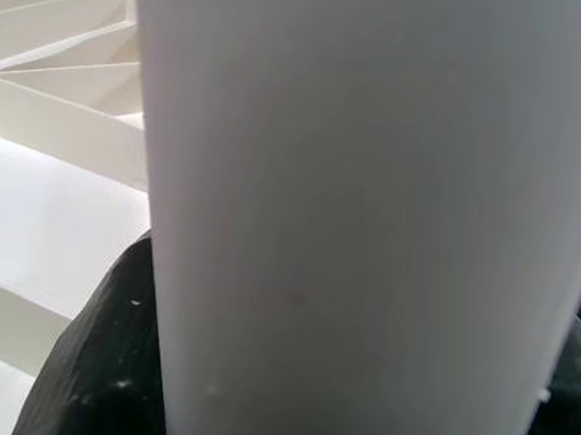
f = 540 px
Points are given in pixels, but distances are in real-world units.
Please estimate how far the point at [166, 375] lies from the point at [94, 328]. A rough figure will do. Approx. 1 centimeter.
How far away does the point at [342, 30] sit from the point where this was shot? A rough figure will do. Approx. 5 centimeters.
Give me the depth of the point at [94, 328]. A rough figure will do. Approx. 6 centimeters.
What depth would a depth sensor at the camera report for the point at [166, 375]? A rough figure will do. Approx. 6 centimeters.
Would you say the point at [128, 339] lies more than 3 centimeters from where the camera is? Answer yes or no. Yes.
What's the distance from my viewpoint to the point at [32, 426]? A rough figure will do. Approx. 6 centimeters.
